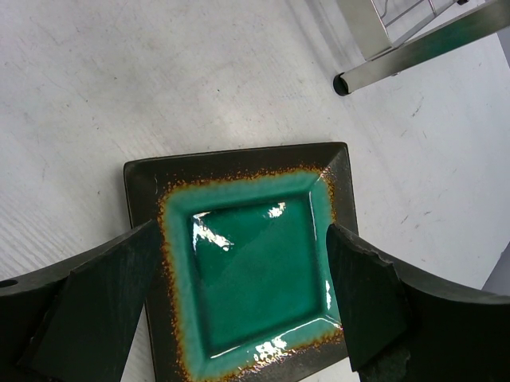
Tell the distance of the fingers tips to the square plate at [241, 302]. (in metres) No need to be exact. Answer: 0.14 metres.
